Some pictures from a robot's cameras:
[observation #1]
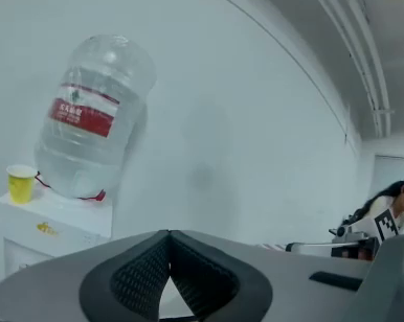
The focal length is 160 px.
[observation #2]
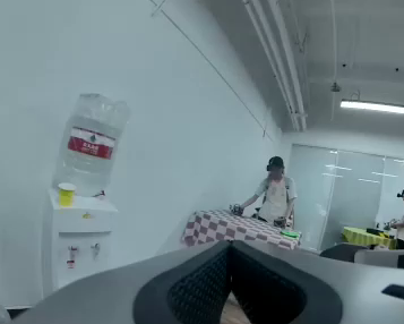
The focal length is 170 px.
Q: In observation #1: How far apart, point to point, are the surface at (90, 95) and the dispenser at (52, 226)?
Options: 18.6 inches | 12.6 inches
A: 12.6 inches
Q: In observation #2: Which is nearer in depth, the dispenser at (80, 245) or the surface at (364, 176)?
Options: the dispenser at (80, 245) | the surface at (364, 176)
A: the dispenser at (80, 245)
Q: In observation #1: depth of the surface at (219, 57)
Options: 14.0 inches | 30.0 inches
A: 30.0 inches
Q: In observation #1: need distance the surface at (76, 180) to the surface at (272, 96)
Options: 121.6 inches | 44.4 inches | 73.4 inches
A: 44.4 inches
